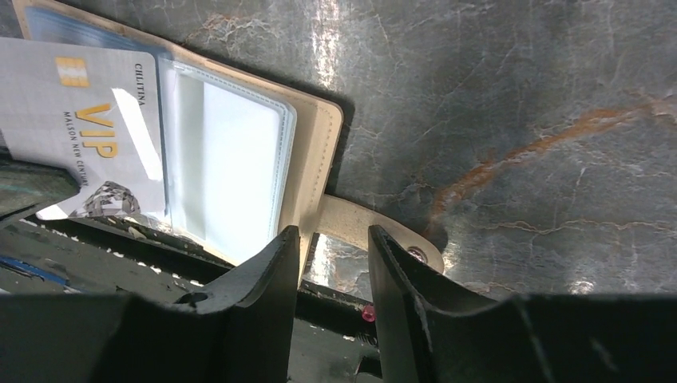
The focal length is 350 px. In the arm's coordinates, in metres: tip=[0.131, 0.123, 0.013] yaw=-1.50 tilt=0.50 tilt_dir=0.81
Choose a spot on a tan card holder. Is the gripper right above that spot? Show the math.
Tan card holder: pixel (322, 215)
Spot straight below the gripper: (339, 223)
Offset right in the picture ≈ -0.008 m
Offset up in the picture ≈ 0.003 m
Picture right, in the arm's axes = (cos(yaw), sin(yaw)) = (cos(-1.50), sin(-1.50)) = (0.071, -0.997)
Picture up, in the arm's axes = (-sin(yaw), cos(yaw)) = (0.997, 0.071)
Move = offset right × picture right + offset up × picture up = -0.008 × (0.071, -0.997) + 0.003 × (0.997, 0.071) = (0.002, 0.008) m
Target = tip + move = (0.131, 0.123) + (0.002, 0.008) = (0.133, 0.131) m
Distance to move = √(0.002² + 0.008²) = 0.008 m
Lined up (within 0.02 m)? 0.008 < 0.02, so yes
